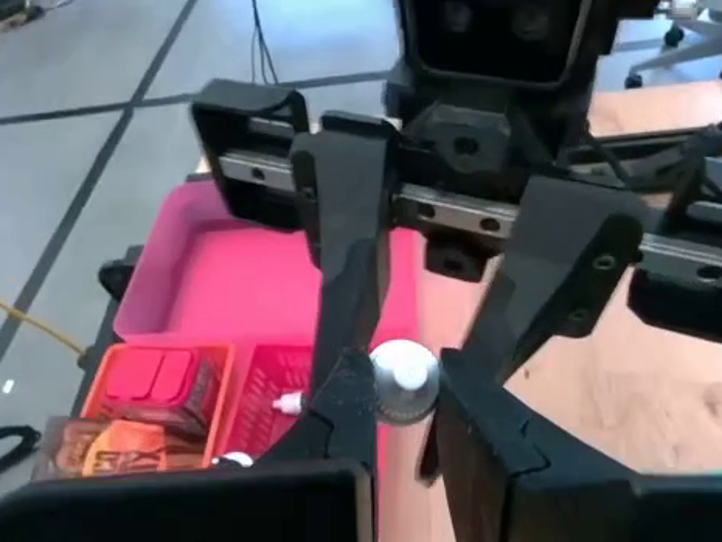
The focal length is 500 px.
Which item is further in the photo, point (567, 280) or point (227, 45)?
point (227, 45)

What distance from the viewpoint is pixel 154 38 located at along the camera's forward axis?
9.460 ft

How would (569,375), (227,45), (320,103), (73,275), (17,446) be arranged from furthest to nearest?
(227,45), (320,103), (73,275), (17,446), (569,375)

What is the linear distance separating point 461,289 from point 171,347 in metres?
0.252

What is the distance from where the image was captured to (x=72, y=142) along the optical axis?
233.2 cm

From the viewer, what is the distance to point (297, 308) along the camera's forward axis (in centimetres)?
47.2

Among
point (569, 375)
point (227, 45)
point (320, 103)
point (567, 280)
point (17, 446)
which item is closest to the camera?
point (567, 280)

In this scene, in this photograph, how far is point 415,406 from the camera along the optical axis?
0.093m

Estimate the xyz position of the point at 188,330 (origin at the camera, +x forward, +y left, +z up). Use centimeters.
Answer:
(47.5, 16.4, -5.6)

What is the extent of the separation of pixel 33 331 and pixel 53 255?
0.340 meters

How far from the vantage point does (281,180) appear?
170 mm

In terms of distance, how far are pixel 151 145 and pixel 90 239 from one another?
21.98 inches

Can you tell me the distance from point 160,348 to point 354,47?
2.420m

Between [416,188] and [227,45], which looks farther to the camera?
[227,45]

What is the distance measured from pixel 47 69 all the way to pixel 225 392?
10.717 feet

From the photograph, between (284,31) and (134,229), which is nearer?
(134,229)

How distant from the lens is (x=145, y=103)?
2.441 m

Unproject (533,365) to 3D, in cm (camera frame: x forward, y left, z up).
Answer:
(40.2, -13.8, -7.6)

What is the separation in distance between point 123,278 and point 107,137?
2.116m

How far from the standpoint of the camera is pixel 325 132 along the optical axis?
0.141m

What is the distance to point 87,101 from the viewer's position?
253.9 cm

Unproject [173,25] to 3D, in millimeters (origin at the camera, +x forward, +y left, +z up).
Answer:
(2954, 1105, 1441)

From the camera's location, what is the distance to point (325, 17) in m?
2.740
